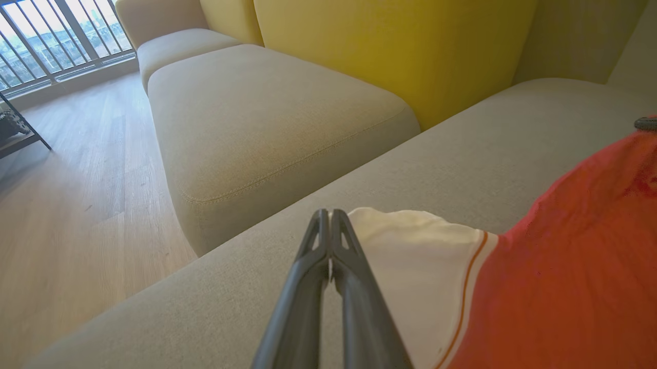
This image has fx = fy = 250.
Tell me how far into the scene pixel (488, 21) sits, measured from the camera. (Unit: mm)

That's 510mm.

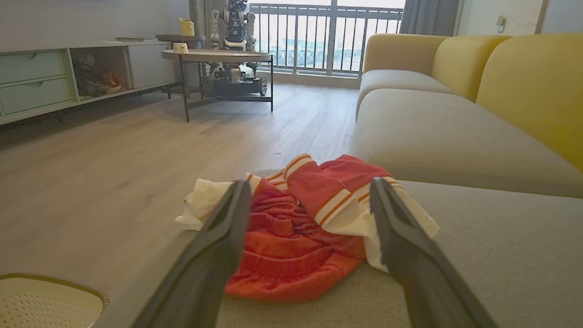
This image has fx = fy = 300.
Tell me how far into the scene the small table @ (222, 58) sits, measured from the camera. (Unit: mm)

That's 2060mm.

